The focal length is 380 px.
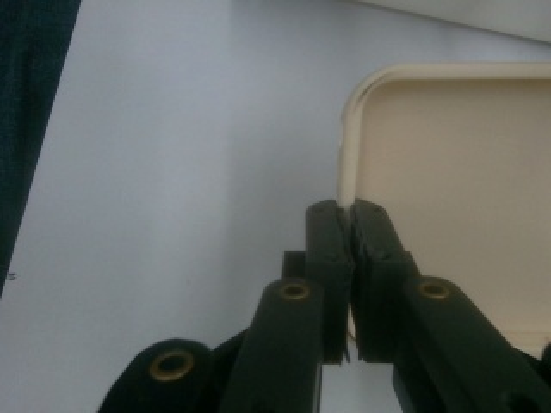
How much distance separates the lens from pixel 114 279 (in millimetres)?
160

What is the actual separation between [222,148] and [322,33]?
98 mm

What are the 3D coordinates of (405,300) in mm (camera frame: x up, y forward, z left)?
(-17, 67, -24)

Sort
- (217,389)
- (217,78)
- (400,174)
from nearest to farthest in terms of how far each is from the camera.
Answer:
1. (217,389)
2. (400,174)
3. (217,78)

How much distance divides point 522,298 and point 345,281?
88 millimetres

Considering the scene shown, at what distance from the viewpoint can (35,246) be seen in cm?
16.0

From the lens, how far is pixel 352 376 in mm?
157

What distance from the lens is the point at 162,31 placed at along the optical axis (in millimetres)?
204

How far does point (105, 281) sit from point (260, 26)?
0.16 m

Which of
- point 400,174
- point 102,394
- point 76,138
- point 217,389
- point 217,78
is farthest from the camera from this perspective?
point 217,78

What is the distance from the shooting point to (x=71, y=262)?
0.16 meters

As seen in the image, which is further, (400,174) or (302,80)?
(302,80)

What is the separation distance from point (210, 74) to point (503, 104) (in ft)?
0.46

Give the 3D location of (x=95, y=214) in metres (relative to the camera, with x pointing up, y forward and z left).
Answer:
(-0.003, 0.168, 0.076)

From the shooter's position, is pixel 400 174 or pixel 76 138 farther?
pixel 76 138

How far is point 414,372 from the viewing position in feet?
0.21

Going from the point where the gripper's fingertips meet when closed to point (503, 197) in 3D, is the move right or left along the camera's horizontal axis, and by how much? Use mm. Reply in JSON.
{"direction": "right", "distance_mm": 59}

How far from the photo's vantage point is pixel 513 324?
0.12 meters

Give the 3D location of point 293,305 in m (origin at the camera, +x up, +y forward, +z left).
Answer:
(-0.018, 0.066, -0.003)

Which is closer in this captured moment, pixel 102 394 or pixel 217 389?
pixel 217 389

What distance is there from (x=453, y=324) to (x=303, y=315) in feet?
0.08

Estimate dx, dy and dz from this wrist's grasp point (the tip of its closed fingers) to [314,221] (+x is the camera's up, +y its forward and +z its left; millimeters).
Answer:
(3, -16, 9)

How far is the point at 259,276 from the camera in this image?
16.7cm

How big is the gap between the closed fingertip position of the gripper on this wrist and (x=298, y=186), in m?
0.07

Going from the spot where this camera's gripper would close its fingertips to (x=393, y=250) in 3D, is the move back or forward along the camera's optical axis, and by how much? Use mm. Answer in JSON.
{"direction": "back", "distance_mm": 33}

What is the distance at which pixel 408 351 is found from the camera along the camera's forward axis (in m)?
0.07

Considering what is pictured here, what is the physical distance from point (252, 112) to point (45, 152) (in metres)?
0.10
